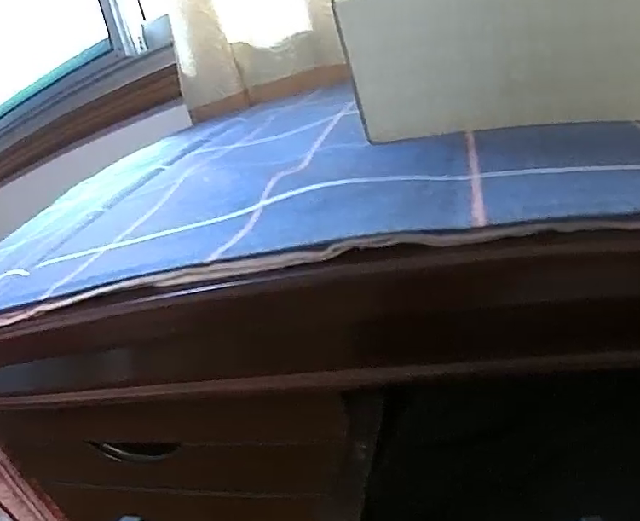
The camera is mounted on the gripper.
Question: how much further back is the spot at column 369, row 37 compared to the spot at column 433, row 457
Answer: About 3.6 in.

Question: Distance of the spot at column 497, row 426 from the lens?
Answer: Estimated at 6.7 in.

Question: From the camera's viewpoint, is the spot at column 513, row 490 closer in than the spot at column 596, row 146?
Answer: yes

Question: If I'm looking through this camera, how far away is the spot at column 360, row 454?
Answer: I'd say 6.8 in.

Question: What's the distance to the spot at column 129, row 20 from the camera position?
Answer: That's 32.4 in.

Question: Checking: how far is the spot at column 433, row 457 from the spot at column 129, row 20?
Answer: About 36.0 in.

